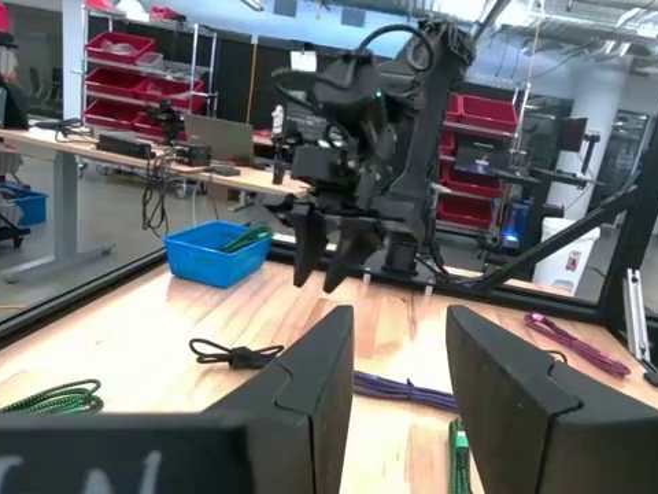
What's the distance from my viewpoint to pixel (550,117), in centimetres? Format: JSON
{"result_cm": 419.3}

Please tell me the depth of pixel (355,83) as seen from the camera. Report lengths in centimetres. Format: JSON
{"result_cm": 43.9}

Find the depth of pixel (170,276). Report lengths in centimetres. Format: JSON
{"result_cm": 65.8}

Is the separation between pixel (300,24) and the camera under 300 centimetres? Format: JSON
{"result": false}

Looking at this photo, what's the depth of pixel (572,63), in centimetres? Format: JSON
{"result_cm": 434.7}

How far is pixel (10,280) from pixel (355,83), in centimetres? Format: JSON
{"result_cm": 268.3}

